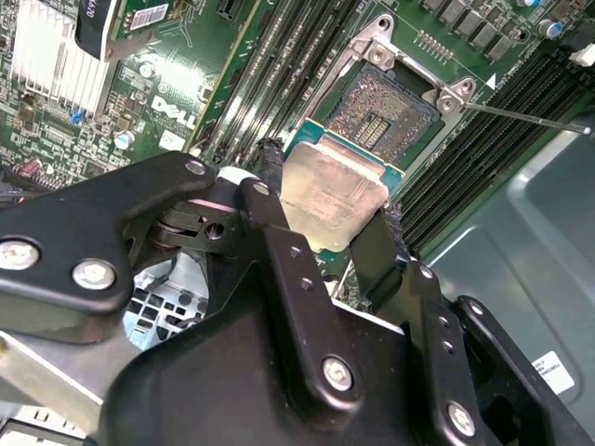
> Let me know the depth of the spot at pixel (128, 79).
about 19.8 centimeters
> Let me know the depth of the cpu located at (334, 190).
about 14.4 centimeters
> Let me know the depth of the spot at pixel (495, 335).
about 10.3 centimeters
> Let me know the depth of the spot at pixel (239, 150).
about 21.5 centimeters
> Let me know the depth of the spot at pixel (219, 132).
about 20.8 centimeters
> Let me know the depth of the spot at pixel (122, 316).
about 6.3 centimeters
